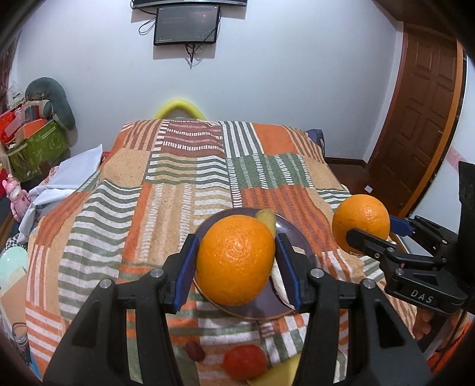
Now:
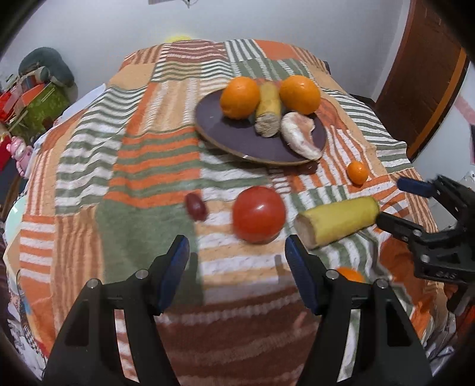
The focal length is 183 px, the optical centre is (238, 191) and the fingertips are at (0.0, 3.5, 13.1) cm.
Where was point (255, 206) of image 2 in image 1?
[244, 360]
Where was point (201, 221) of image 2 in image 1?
[200, 360]
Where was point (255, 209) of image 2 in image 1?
[244, 362]
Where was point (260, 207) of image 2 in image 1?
[248, 361]
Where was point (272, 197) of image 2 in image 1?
[257, 355]
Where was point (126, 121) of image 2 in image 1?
[122, 242]
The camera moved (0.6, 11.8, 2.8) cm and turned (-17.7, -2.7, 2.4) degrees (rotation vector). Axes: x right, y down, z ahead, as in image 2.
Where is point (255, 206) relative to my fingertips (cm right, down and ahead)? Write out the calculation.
Match in image 1: (244, 360)
Lens distortion: too large to triangulate
Depth by eye ~ 14.1 cm
Right of the camera = (x - centre x) * depth / focal length = (255 - 238) * 14.1 / 183 = 1.3 cm
Down from the camera = (y - centre y) * depth / focal length = (206 - 191) * 14.1 / 183 = 1.2 cm
Offset = (right, down, depth) - fingertips = (1.3, 1.2, 14.1) - (0.0, 3.5, 13.1) = (1.3, -2.3, 1.0) cm
Between the fingers? no
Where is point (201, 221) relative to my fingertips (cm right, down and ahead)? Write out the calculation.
Match in image 1: (200, 360)
Lens distortion: too large to triangulate
Depth by eye ~ 16.5 cm
Right of the camera = (x - centre x) * depth / focal length = (201 - 238) * 16.5 / 183 = -3.3 cm
Down from the camera = (y - centre y) * depth / focal length = (221 - 191) * 16.5 / 183 = 2.7 cm
Offset = (right, down, depth) - fingertips = (-3.3, 2.7, 16.5) - (0.0, 3.5, 13.1) = (-3.3, -0.8, 3.4) cm
Between the fingers? no
